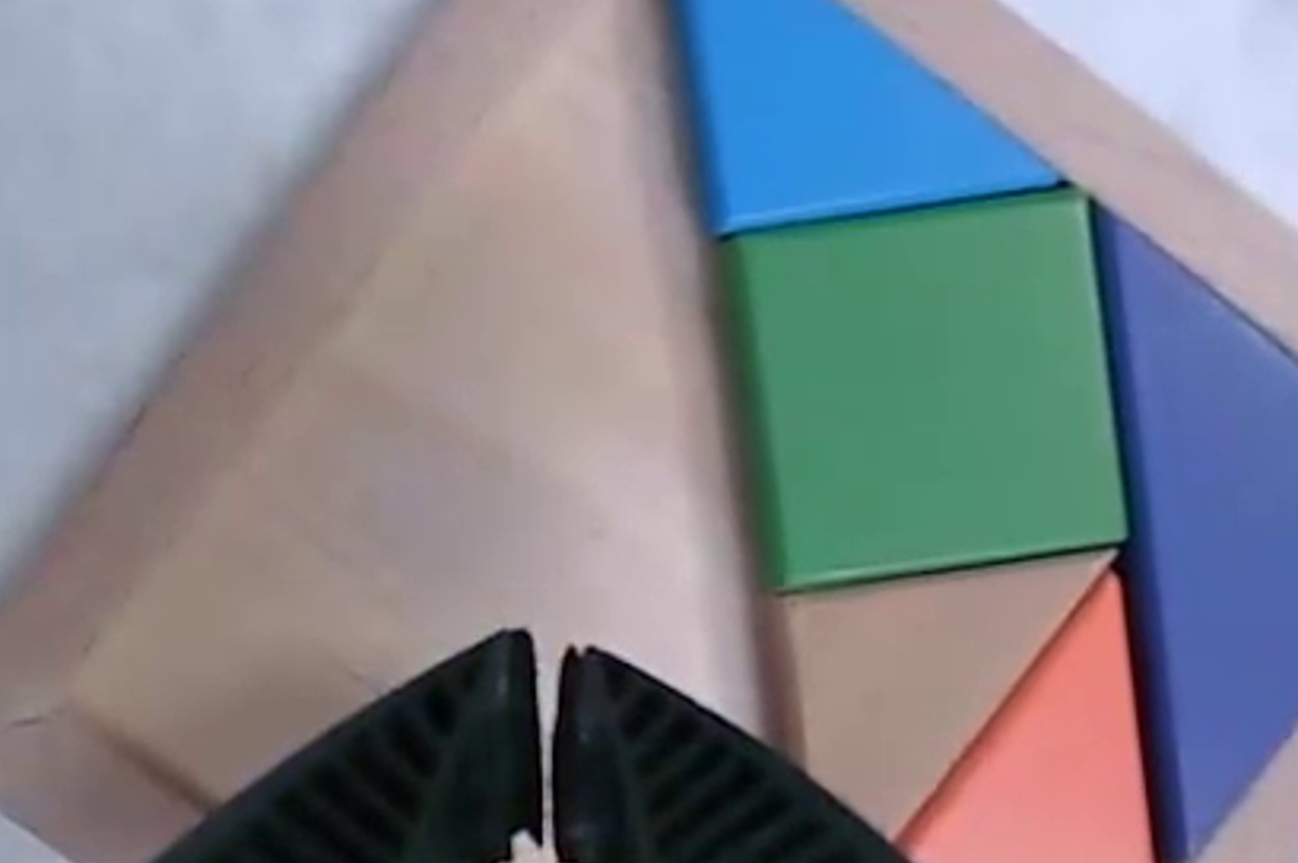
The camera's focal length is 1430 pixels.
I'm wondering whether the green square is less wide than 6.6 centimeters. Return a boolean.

True

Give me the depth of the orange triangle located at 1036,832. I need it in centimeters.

Approximately 14.1 centimeters

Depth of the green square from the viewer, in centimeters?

Approximately 13.9 centimeters

